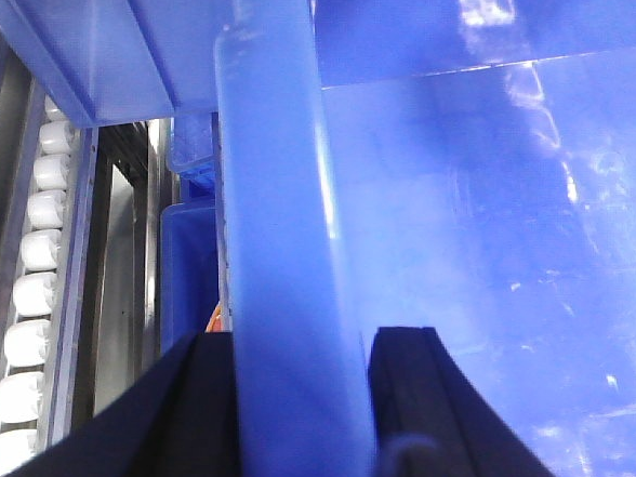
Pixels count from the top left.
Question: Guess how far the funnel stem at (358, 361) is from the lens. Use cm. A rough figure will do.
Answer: I don't see any funnel stem in this image.

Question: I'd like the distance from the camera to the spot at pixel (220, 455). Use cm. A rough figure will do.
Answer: The depth is 8 centimetres.

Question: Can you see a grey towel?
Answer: No.

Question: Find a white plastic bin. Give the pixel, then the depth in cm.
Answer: No white plastic bin in view, so I can't say.

